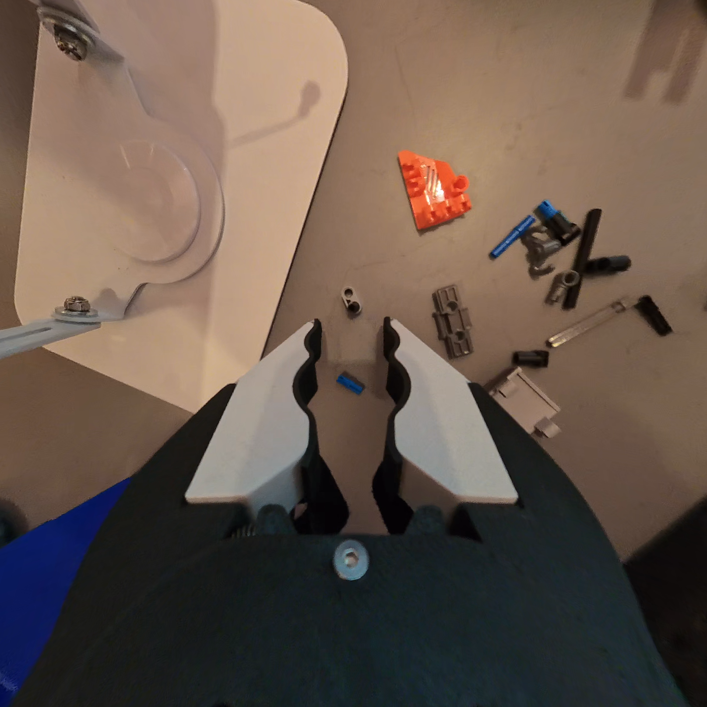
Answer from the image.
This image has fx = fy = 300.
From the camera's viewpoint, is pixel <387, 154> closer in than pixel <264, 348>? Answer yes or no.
yes
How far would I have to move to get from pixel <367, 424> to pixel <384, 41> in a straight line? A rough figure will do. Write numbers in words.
twenty centimetres
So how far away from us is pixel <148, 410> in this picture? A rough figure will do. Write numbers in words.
twenty centimetres
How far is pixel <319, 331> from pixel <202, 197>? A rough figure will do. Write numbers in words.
ten centimetres
